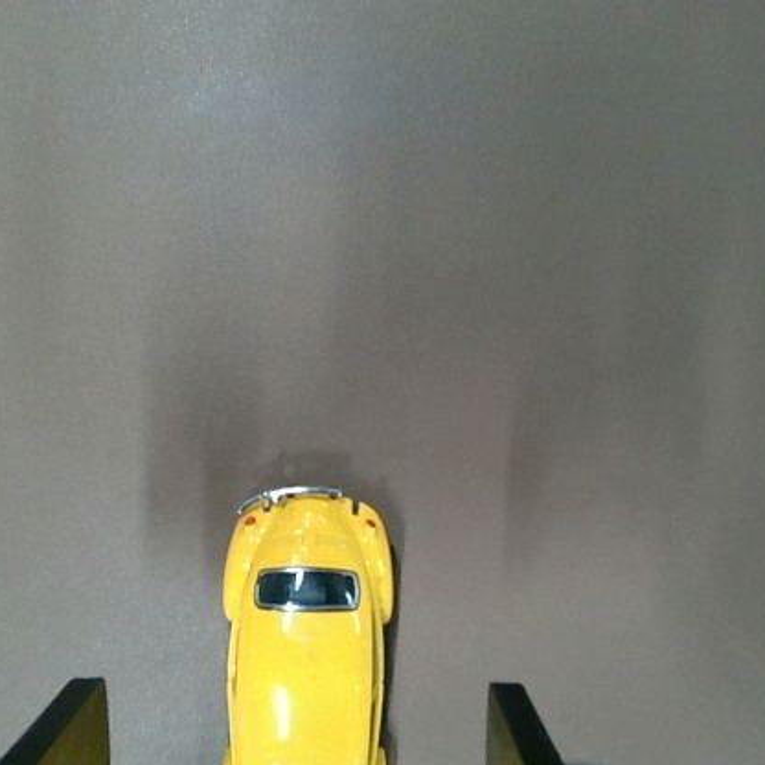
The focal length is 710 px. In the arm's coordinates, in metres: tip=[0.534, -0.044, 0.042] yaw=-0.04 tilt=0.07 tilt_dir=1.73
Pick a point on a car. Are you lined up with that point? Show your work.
Car: at (304, 708)
Where the gripper would land: (309, 669)
Error right in the image ≈ -0.002 m
Error up in the image ≈ -0.011 m
Image right, in the arm's axes = (cos(yaw), sin(yaw)) = (cos(-0.04), sin(-0.04)) = (0.999, -0.040)
Image up, in the arm's axes = (-sin(yaw), cos(yaw)) = (0.040, 0.999)
Move = error right · image right + error up · image up = -0.002 · (0.999, -0.040) + (-0.011) · (0.040, 0.999) = (-0.002, -0.011) m
Goal = tip + move = (0.534, -0.044) + (-0.002, -0.011) = (0.532, -0.055) m
Length of the move = √((-0.002)² + (-0.011)²) = 0.011 m
Lined up (within 0.02 m)? 0.011 < 0.02, so yes
